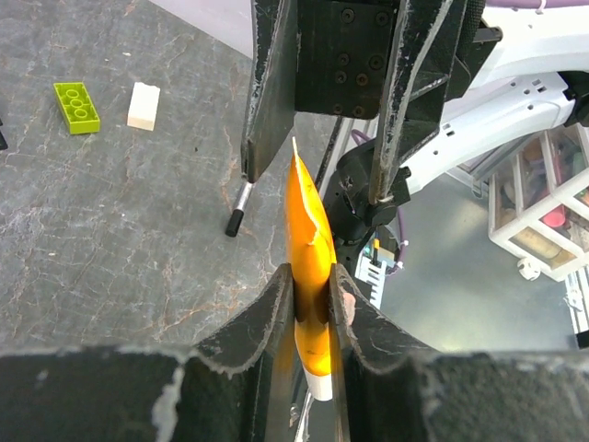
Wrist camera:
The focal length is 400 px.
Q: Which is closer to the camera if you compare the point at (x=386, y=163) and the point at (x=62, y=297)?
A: Looks like the point at (x=386, y=163).
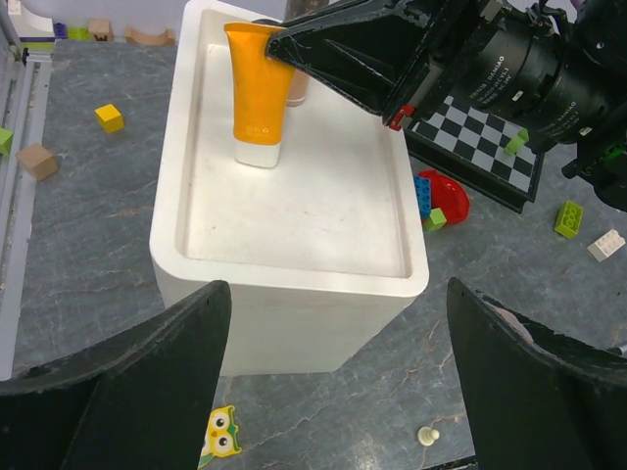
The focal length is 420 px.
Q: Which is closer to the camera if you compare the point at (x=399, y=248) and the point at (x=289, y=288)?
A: Looks like the point at (x=289, y=288).
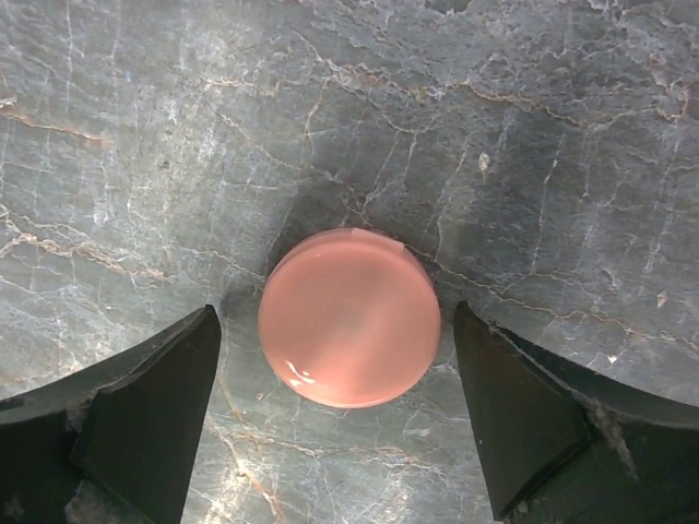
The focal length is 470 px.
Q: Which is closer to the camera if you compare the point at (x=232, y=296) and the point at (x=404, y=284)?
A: Looks like the point at (x=404, y=284).
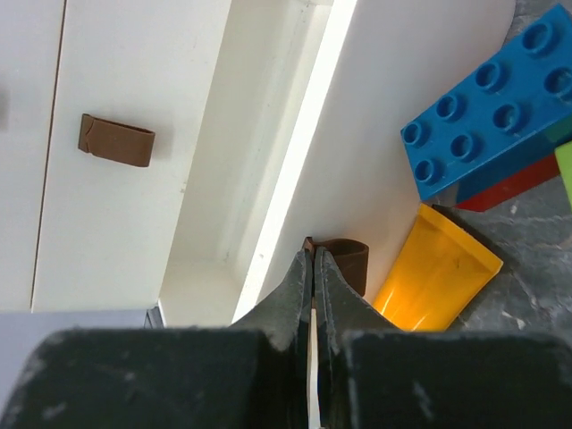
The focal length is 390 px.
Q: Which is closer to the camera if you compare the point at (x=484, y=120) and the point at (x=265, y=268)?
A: Looks like the point at (x=484, y=120).
